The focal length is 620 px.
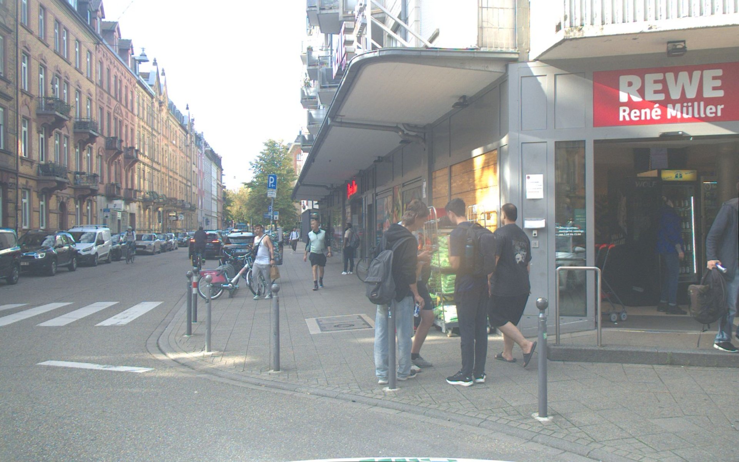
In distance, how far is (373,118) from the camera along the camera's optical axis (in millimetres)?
11922

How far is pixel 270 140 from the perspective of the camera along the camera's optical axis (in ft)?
258

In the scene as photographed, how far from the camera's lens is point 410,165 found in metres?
14.3

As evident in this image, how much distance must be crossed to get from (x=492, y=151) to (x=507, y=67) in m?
1.24

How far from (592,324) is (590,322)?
4 cm

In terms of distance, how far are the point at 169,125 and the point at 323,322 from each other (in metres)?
74.2

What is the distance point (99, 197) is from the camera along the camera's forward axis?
4396 centimetres

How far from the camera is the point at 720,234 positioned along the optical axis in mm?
6660

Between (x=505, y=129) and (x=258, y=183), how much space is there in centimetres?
6987

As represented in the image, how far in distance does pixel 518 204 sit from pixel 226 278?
9.82 metres

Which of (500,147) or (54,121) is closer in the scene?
(500,147)

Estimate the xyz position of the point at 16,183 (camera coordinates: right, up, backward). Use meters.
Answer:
(-18.64, 2.16, -32.28)

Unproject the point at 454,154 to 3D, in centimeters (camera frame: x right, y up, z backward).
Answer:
(138, 121, -1090)

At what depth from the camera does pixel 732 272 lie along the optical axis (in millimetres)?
6573

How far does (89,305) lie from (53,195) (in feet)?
87.6

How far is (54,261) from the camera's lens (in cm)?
2390

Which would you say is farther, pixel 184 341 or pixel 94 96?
pixel 94 96

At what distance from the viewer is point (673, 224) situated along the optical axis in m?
9.06

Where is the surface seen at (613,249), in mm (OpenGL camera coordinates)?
(3975, -354, -10377)

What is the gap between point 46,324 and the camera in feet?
36.2

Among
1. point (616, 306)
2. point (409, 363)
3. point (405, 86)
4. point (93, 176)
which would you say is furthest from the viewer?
point (93, 176)

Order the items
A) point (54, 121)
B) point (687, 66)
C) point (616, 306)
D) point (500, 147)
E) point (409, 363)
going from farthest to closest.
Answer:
point (54, 121) > point (616, 306) > point (500, 147) > point (687, 66) > point (409, 363)

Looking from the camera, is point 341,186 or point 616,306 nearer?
point 616,306
